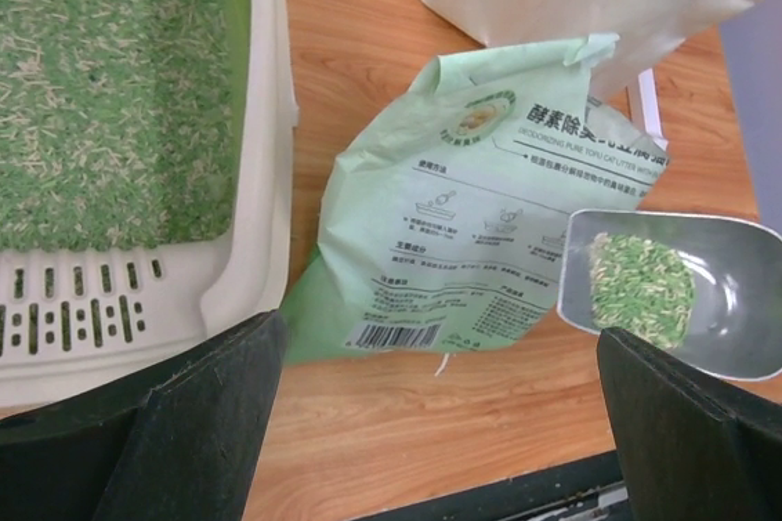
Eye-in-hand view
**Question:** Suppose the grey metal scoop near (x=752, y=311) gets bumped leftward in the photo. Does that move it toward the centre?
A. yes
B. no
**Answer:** A.

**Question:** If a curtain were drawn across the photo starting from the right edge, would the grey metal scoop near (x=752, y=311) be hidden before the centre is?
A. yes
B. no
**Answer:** A.

